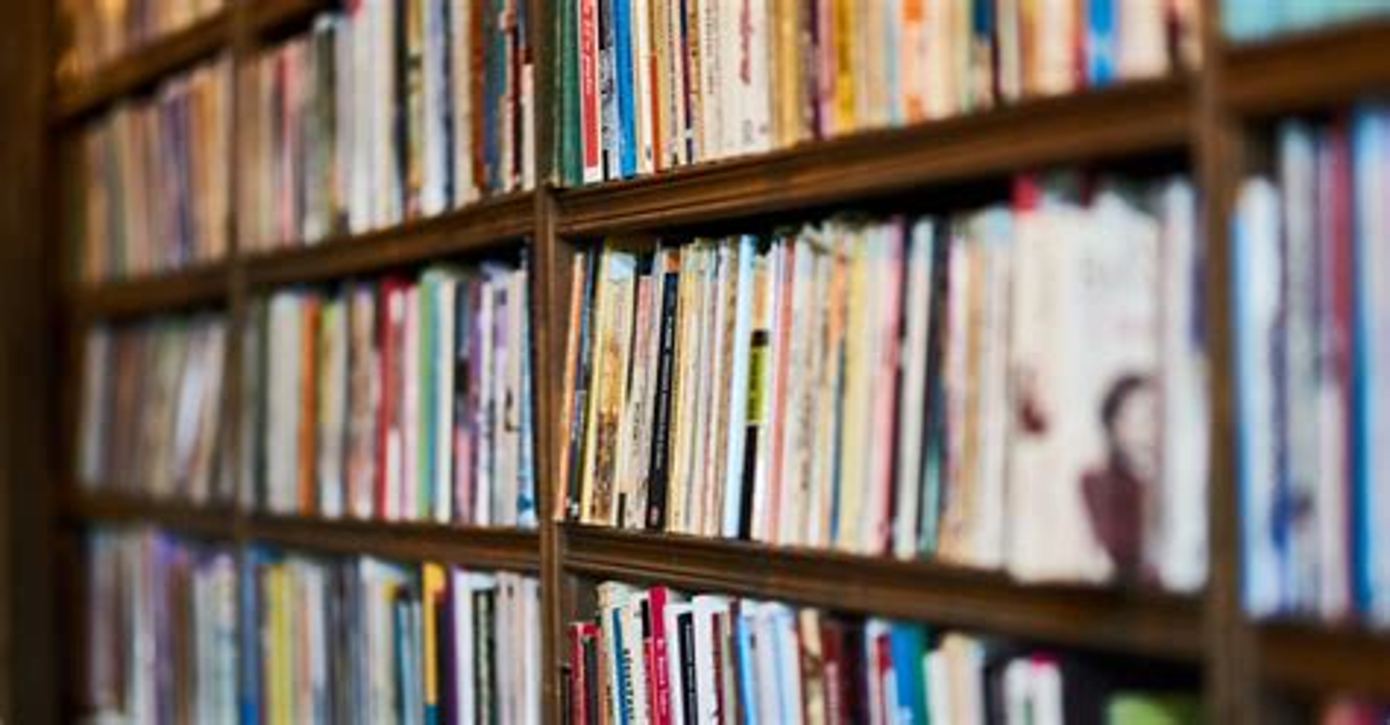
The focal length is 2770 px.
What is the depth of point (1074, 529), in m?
1.643
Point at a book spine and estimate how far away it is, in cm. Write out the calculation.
Location: (664, 400)
Opposite edges: (655, 529), (673, 259)
Apparent size = √((673 - 655)² + (529 - 259)²) = 271 px
Physical size ≈ 19.7 cm
Distance = focal length × physical size / apparent size = 2770 × 19.7 / 271 = 201.4 cm
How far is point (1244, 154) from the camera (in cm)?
156.7
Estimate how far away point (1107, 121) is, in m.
1.627
